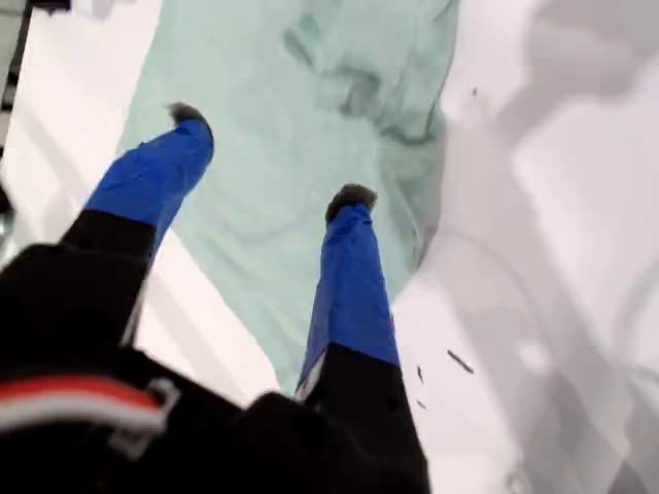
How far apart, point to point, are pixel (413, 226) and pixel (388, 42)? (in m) 0.099 meters
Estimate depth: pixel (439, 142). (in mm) 264 millimeters
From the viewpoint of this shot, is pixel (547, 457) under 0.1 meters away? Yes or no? no
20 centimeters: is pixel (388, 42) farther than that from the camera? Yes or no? yes
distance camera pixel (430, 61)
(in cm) 25.4 centimeters
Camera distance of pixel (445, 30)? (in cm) 24.6 centimeters
